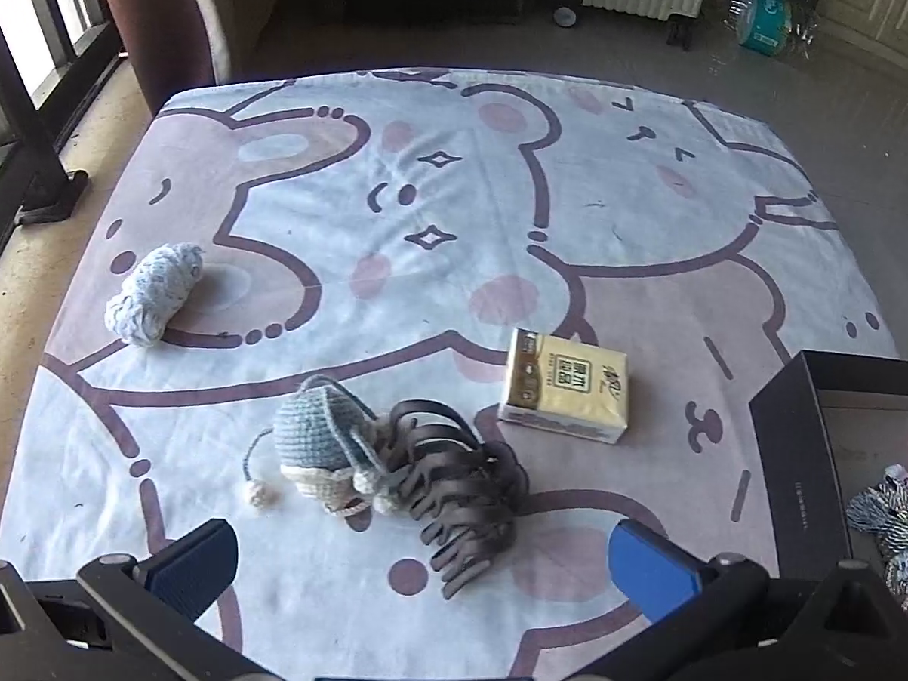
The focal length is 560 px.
Which horizontal direction in the image must a gripper holding the blue knitted pouch go to deliver it to the yellow tissue pack, right or left?
Answer: right
If you swept your gaze across the photo from one side edge to the other, which edge, left or right, should you start from to reach the blue knitted pouch as early as possible?
Answer: left
